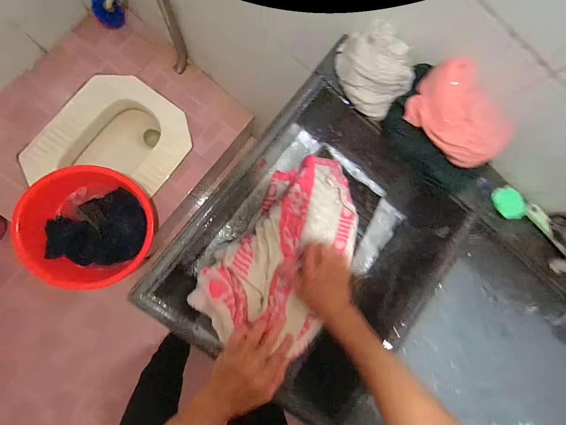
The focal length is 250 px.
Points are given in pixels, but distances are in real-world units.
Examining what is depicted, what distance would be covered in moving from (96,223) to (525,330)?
3.794ft

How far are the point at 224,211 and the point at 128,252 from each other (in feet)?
1.689

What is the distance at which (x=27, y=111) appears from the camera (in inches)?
35.73

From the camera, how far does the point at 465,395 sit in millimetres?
570

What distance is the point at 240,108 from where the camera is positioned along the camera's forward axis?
96.5 cm

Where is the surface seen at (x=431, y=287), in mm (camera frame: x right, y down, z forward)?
(264, 133, 453)

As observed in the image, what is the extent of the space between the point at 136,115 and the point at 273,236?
0.932 meters

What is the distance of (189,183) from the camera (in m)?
0.958

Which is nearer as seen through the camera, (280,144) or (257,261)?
(257,261)

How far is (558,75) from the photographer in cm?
30.6

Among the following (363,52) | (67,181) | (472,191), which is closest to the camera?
(363,52)

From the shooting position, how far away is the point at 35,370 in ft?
3.572

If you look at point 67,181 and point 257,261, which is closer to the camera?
point 257,261

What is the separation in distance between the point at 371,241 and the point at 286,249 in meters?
0.274

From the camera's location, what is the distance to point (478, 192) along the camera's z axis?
46.3cm

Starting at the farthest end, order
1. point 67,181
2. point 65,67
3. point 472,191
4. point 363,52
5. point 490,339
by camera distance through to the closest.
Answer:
point 65,67 → point 67,181 → point 490,339 → point 472,191 → point 363,52

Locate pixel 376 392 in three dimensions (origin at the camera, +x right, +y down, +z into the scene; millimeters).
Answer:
(122, 236, 333)

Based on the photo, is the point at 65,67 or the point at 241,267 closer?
the point at 241,267

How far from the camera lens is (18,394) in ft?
3.470

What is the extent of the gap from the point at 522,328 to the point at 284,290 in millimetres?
481

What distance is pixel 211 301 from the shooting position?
373mm

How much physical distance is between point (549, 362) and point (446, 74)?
0.654 metres

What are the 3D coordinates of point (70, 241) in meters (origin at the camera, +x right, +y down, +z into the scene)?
(-0.683, 0.092, 0.815)
